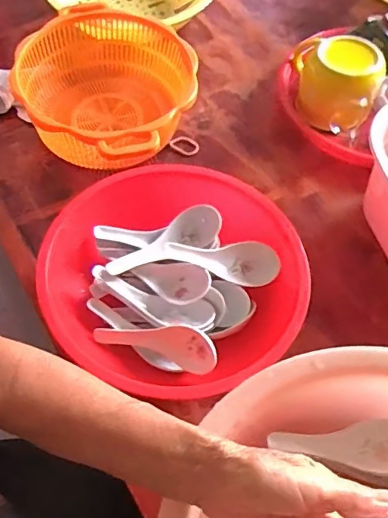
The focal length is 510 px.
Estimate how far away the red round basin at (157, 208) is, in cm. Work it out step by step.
Endpoints: (35, 282), (310, 282)
Real size ≈ 27.5 cm
Apparent size = 310 - 35 = 275 px
Depth = focal length · real size / apparent size = 510 · 27.5 / 275 = 51.0 cm
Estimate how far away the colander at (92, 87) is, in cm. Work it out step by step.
Endpoints: (11, 87), (198, 87)
Real size ≈ 23.5 cm
Apparent size = 198 - 11 = 187 px
Depth = focal length · real size / apparent size = 510 · 23.5 / 187 = 64.1 cm
